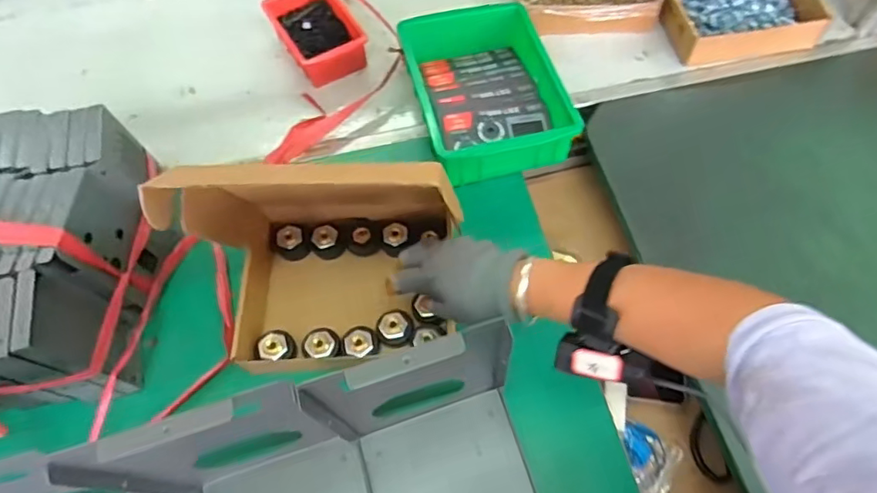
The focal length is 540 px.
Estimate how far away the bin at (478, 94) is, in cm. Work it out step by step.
Edges: (467, 7), (518, 172)
Actual span ≈ 22.8 cm
Apparent span = sqrt((518 - 467)^2 + (172 - 7)^2) = 173 px
Distance = focal length * actual span / apparent span = 540 * 22.8 / 173 = 71.2 cm
